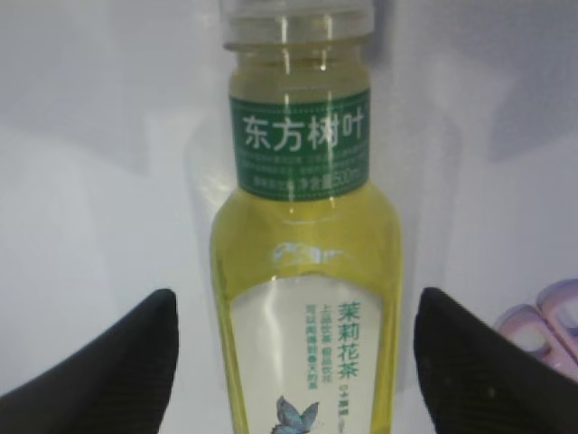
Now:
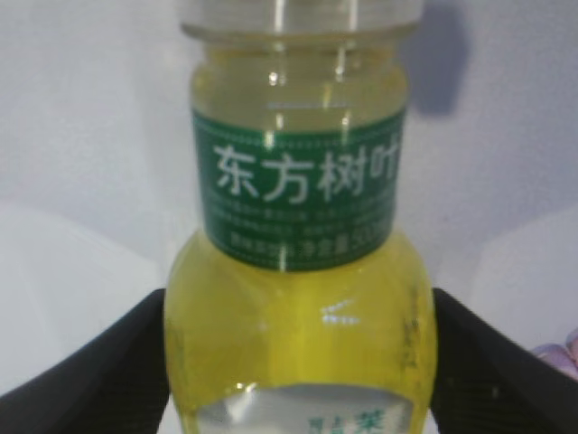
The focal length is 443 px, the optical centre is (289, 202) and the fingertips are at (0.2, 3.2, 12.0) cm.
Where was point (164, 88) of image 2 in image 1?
[210, 90]
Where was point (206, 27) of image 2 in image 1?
[238, 42]
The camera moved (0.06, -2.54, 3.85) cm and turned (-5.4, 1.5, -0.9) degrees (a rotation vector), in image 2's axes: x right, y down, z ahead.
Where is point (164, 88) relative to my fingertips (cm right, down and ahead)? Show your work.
Match in image 1: (210, 90)
Lens distortion: small
With the camera's turn undone = (210, 90) rotated by (5.4, -1.5, 0.9) degrees = (198, 42)
Parallax in y = 42 - 88 = -46 px
Pixels from centre = 42 - 202 = -160 px
Depth = (focal length * move down - pixels from centre * move ahead) / parallax = (443 * (-2.54) - (-160) * 3.85) / (-46) = (-1125.22 - (-616)) / (-46) = -509.22 / (-46) = 11.1 cm
Right of the camera = (x - centre x) * depth / focal length = (164 - 289) * 11.1 / 443 = -3.1 cm
Down from the camera = (y - centre y) * depth / focal length = (88 - 202) * 11.1 / 443 = -2.9 cm
Offset = (right, down, depth) - fingertips = (-3.1, -2.9, 11.1) - (0.2, 3.2, 12.0) = (-3.3, -6.1, -0.9) cm
Is that point where the fingertips would close? no
